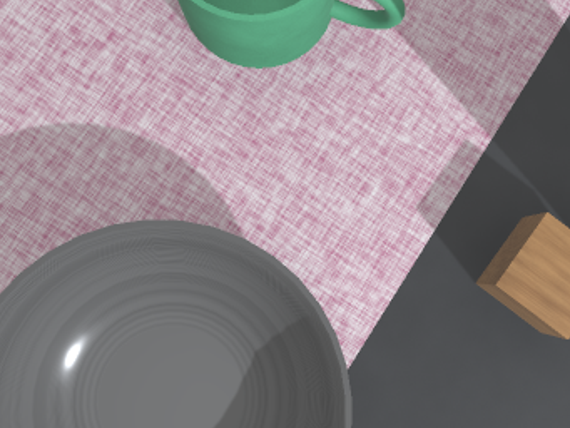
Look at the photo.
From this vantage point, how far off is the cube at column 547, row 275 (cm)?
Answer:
~40.2 centimetres.
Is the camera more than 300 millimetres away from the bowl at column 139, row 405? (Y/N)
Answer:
Y.
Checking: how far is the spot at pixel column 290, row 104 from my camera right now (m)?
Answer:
~0.454 metres.
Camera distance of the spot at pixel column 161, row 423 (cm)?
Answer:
~44.0 centimetres.
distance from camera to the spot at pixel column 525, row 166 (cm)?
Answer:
~45.1 centimetres.
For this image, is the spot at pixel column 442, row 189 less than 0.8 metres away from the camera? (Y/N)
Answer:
Y.
